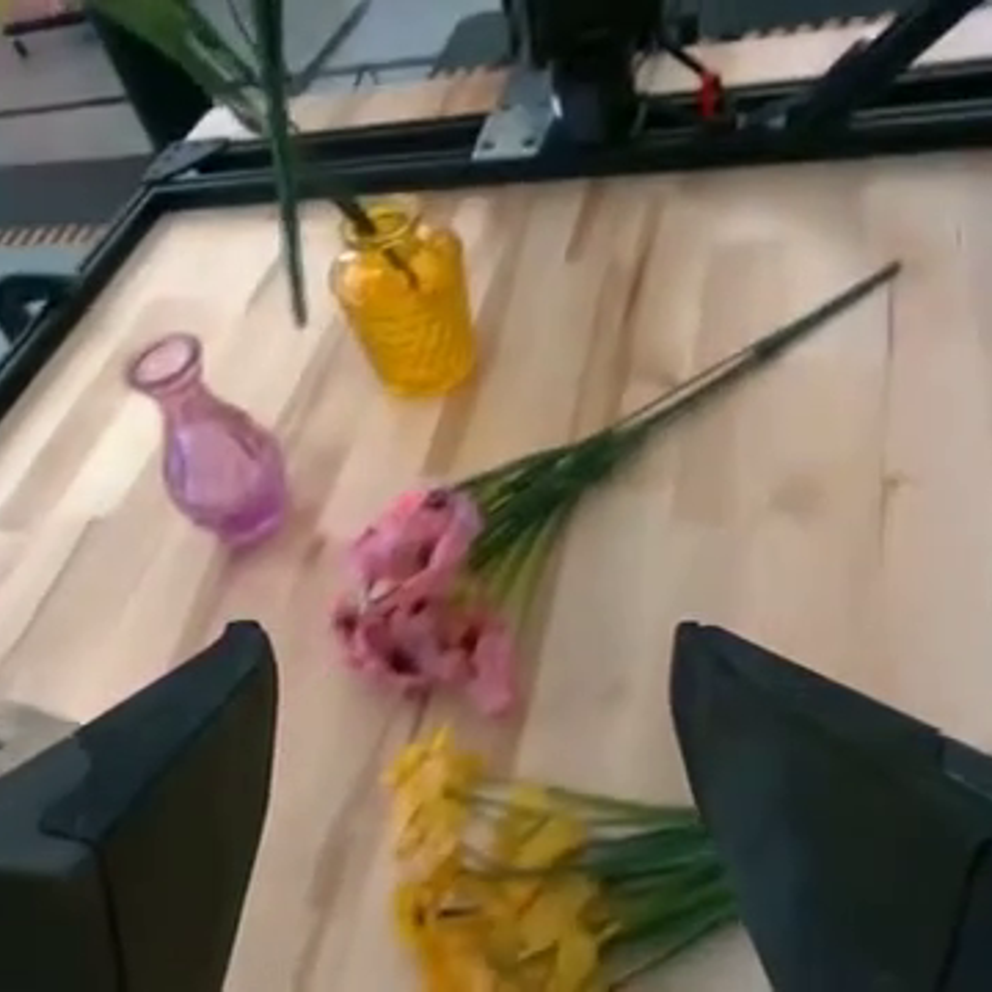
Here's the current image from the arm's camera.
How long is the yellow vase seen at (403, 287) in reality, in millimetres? 108
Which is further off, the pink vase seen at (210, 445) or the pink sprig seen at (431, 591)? pink vase
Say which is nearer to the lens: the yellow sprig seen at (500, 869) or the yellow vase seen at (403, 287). yellow sprig
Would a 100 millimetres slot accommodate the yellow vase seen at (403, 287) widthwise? Yes.
